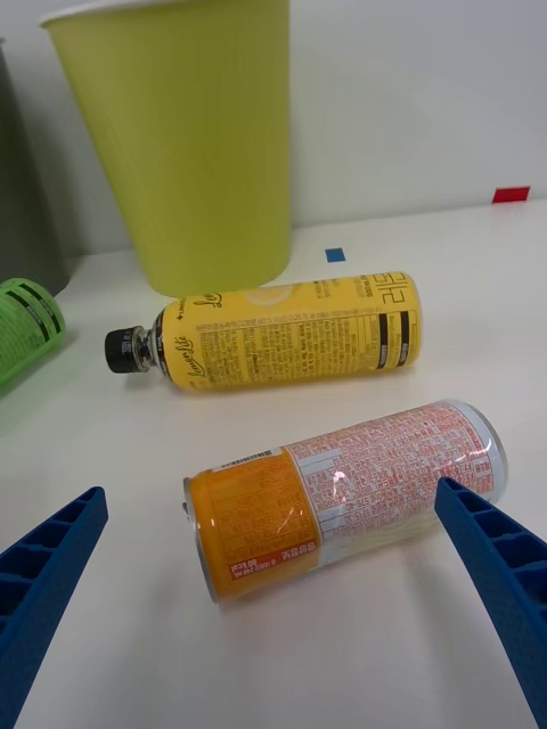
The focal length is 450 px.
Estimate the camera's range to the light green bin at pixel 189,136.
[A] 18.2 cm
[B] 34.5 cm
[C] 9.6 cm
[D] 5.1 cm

[B]

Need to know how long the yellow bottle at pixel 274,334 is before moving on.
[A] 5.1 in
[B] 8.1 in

[B]

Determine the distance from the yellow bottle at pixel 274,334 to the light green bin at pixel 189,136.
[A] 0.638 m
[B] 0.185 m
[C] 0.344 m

[B]

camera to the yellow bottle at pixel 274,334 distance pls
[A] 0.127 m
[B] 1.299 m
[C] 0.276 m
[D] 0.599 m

[C]

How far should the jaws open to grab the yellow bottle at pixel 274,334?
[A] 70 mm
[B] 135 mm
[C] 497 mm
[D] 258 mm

[A]

